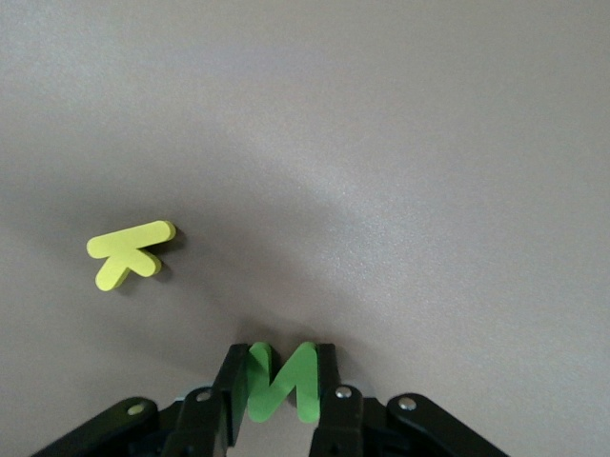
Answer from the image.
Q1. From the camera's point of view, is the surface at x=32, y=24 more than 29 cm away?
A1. no

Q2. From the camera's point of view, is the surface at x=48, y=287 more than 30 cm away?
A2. no

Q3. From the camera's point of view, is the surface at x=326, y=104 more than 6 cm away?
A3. yes

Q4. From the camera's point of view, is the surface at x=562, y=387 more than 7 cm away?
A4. yes

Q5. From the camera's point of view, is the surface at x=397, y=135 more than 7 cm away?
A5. yes

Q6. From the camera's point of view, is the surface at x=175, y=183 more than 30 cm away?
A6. no

